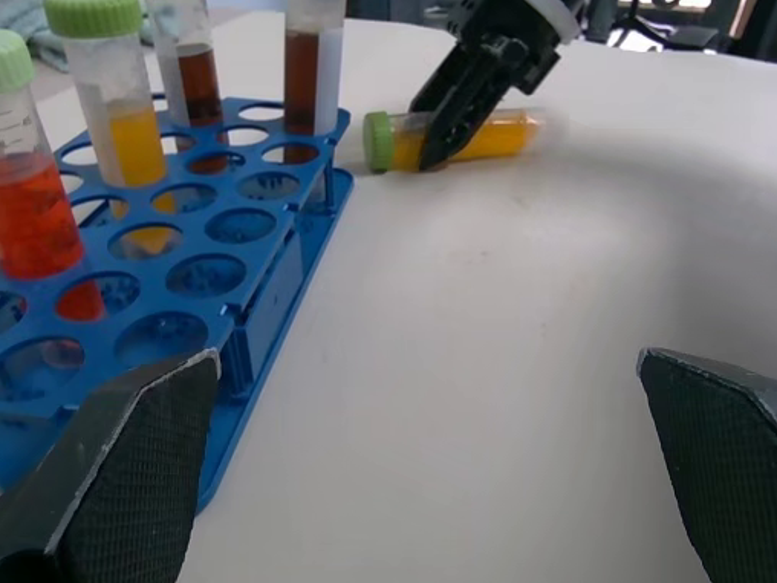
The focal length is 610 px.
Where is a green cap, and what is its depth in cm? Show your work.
Location: (83, 13)
Edge pixels: (46, 12), (139, 12)
Size in pixels = 139 - 46 = 93 px
Actual size ≈ 3.2 cm
Distance = focal length * actual size / size in pixels = 610 * 3.2 / 93 = 21.0 cm
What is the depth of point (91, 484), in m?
0.062
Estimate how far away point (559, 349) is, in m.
0.245
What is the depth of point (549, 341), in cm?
24.8
